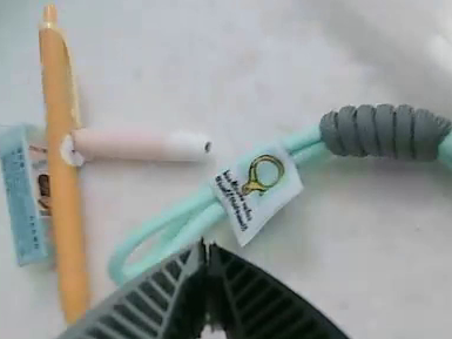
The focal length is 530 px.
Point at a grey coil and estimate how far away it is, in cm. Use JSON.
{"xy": [383, 130], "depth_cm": 14.2}
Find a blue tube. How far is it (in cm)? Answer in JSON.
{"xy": [19, 195], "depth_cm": 19.8}
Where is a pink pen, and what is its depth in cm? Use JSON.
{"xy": [140, 144], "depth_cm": 19.4}
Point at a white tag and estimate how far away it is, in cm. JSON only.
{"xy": [257, 189], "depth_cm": 15.1}
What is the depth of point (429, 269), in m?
0.15
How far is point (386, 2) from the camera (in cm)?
18.4
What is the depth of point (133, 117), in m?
0.22
